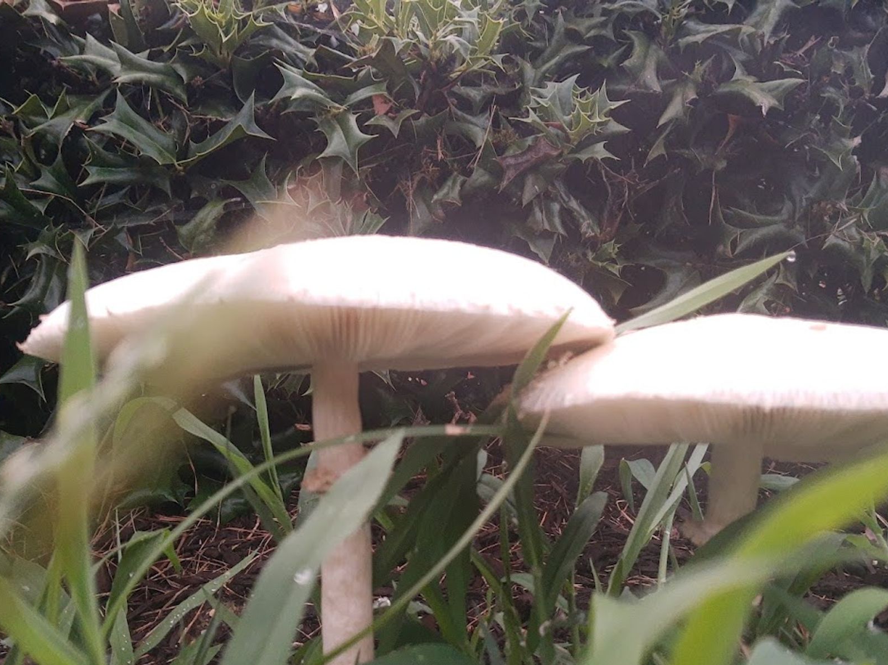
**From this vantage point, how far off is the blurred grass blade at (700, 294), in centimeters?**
Close to 28.6 cm.

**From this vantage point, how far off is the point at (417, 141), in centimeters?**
Close to 48.3 cm.

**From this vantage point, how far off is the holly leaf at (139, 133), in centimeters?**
Close to 45.5 cm.

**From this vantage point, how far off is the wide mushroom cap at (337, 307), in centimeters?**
Close to 21.8 cm.

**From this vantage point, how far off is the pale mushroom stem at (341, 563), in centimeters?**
Close to 27.7 cm.

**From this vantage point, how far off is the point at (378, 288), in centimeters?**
Close to 21.3 cm.

